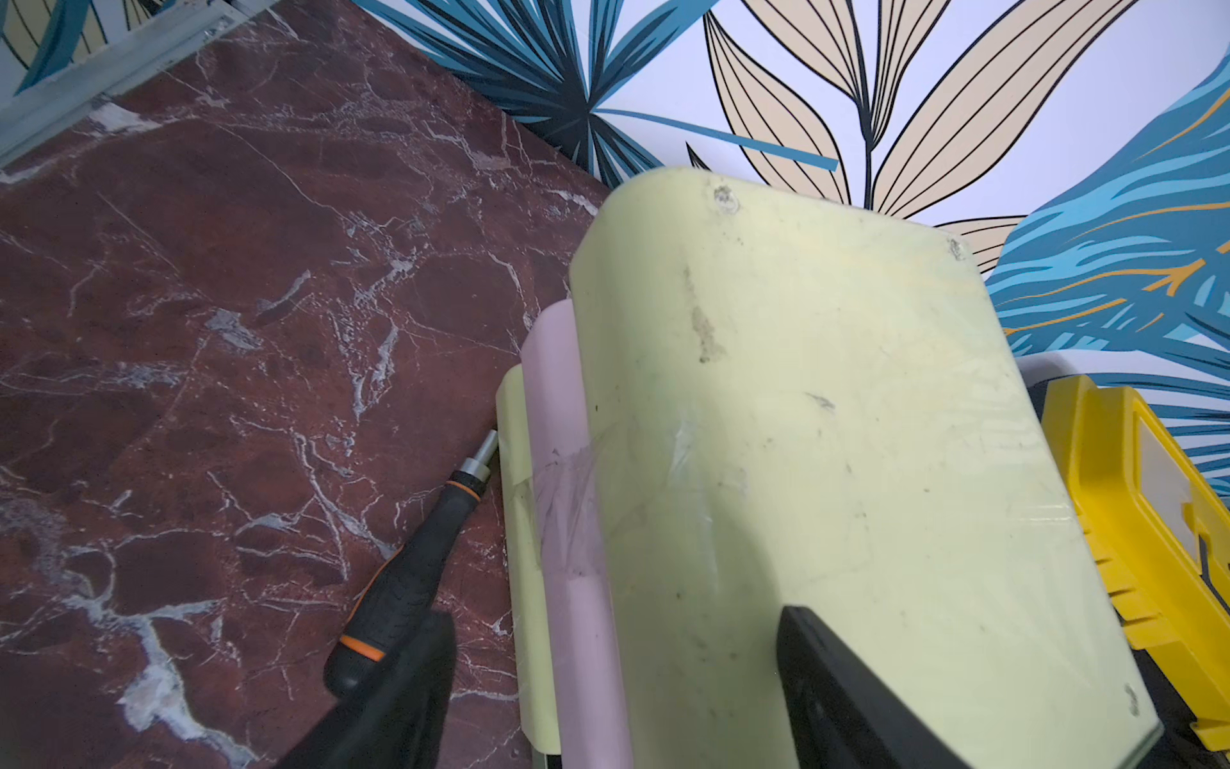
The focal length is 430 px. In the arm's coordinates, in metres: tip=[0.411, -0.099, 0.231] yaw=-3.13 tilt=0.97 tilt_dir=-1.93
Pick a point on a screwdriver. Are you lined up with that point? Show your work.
Screwdriver: at (394, 602)
Spot straight below the gripper: (454, 596)
Error right in the image ≈ -0.035 m
Error up in the image ≈ -0.001 m
Image right, in the arm's axes = (cos(yaw), sin(yaw)) = (cos(-3.13), sin(-3.13)) = (-1.000, -0.012)
Image up, in the arm's axes = (-sin(yaw), cos(yaw)) = (0.012, -1.000)
Move = error right × image right + error up × image up = -0.035 × (-1.000, -0.012) + (-0.001) × (0.012, -1.000) = (0.035, 0.001) m
Target = tip + move = (0.411, -0.099) + (0.035, 0.001) = (0.446, -0.098) m
Distance to move = √(0.035² + 0.001²) = 0.035 m
Lined up (within 0.02 m)? 0.035 ≥ 0.02, so no
